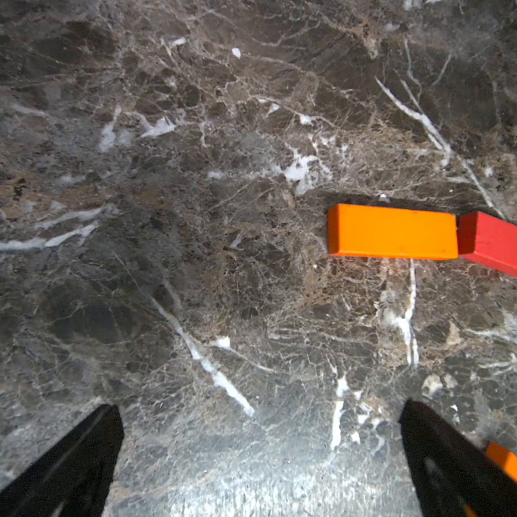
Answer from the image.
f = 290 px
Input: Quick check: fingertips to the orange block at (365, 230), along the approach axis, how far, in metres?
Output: 0.10 m ahead.
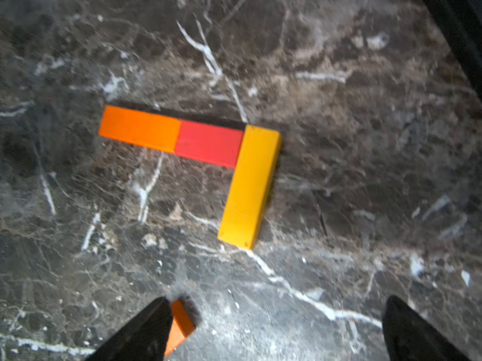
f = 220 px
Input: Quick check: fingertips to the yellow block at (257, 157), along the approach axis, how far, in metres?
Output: 0.10 m ahead.
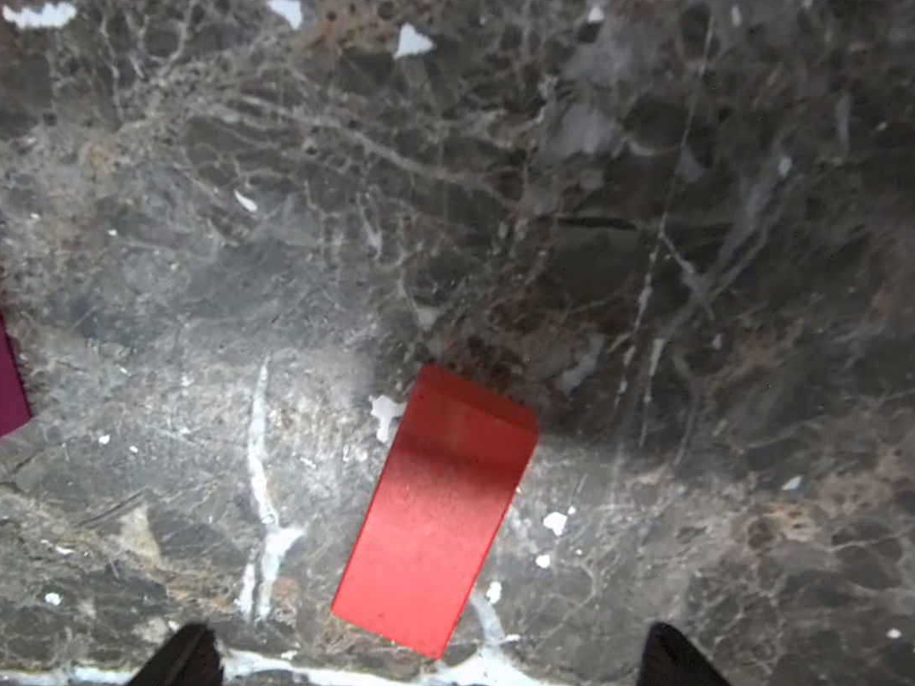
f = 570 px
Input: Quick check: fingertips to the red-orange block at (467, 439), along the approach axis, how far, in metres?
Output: 0.04 m ahead.
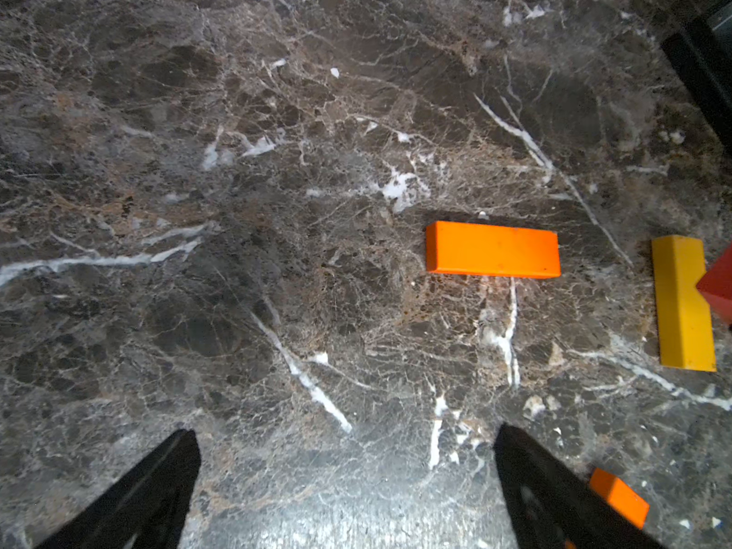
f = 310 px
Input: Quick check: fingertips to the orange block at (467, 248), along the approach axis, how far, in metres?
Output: 0.11 m ahead.
